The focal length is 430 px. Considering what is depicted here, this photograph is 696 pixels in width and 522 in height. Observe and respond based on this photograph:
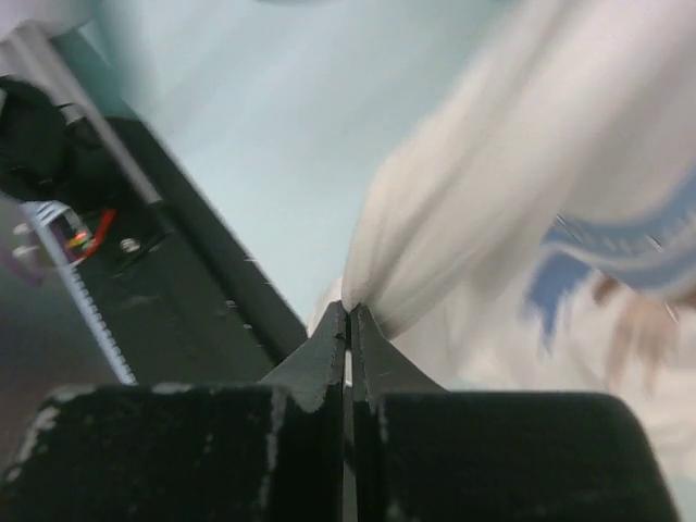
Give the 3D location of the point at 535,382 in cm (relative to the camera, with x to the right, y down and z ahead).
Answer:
(13.8, 9.0, 32.0)

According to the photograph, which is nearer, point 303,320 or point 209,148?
point 303,320

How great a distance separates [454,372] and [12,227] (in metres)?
0.508

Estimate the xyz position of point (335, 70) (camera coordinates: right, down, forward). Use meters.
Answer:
(-0.018, -0.202, 0.441)

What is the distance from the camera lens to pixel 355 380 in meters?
0.085

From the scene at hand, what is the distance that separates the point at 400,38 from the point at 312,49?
0.311 ft

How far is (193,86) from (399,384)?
0.497 metres

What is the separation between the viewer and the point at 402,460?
3.1cm

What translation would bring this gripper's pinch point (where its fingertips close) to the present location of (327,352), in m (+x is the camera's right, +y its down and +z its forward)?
(-0.005, 0.004, -0.051)

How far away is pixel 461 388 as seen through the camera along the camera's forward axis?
1.100ft

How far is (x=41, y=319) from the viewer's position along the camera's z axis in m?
0.441

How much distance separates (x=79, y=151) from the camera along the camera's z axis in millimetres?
411

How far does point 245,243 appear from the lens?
415 mm

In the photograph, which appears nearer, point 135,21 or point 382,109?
point 382,109

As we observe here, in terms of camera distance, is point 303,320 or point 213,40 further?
point 213,40

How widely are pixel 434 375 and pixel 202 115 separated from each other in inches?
14.37

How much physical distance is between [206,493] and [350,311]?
10.4cm

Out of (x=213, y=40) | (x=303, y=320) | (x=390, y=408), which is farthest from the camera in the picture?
(x=213, y=40)

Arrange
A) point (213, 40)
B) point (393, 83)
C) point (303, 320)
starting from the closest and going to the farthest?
point (303, 320), point (393, 83), point (213, 40)

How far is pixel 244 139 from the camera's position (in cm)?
44.6

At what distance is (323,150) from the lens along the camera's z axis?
0.421 meters

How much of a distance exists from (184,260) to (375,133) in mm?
226

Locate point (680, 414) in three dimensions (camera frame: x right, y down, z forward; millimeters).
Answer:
(227, 105, 291)

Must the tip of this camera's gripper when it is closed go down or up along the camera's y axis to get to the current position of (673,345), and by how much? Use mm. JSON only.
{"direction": "down", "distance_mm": 41}

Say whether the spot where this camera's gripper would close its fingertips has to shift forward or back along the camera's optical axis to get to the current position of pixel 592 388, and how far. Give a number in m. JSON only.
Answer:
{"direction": "forward", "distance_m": 0.160}

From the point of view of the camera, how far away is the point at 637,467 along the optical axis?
1.21 inches

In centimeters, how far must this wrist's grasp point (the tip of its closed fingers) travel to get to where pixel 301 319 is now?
24.0
